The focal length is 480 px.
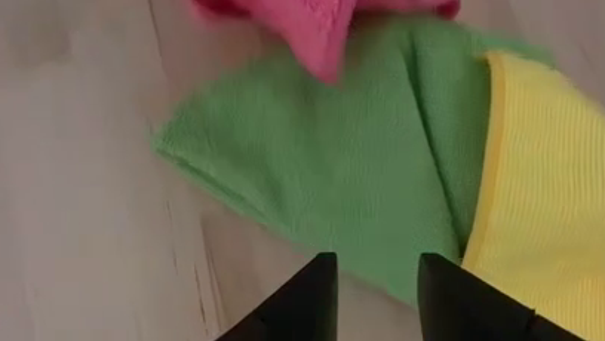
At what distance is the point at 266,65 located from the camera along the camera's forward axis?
22.9 centimetres

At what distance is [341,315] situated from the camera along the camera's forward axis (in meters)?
0.223

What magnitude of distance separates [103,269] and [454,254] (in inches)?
6.63

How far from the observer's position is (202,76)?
0.853ft

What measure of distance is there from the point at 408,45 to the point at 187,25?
12.5 cm

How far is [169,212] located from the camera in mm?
244

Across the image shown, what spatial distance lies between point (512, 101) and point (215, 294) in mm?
159

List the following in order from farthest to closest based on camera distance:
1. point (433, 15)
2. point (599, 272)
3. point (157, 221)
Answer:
point (157, 221), point (433, 15), point (599, 272)

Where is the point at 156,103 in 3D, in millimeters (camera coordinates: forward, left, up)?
(259, 75, 35)

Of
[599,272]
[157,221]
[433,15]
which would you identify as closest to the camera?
[599,272]

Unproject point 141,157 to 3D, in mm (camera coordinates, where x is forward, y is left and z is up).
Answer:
(253, 81, 6)

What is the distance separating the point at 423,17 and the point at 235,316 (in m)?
0.164

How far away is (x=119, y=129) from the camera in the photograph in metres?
0.258

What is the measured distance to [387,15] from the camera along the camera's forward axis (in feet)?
0.701

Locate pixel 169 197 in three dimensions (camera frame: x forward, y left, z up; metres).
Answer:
(0.246, 0.066, -0.014)

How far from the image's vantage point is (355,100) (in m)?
0.213

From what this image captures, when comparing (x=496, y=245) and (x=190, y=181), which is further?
(x=190, y=181)

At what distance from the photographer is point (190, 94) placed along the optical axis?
10.17 inches

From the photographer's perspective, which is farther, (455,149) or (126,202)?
(126,202)

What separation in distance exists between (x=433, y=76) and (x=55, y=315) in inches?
8.30

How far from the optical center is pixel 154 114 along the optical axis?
258 mm

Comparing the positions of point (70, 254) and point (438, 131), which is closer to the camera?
point (438, 131)

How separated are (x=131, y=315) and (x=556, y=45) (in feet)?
0.832
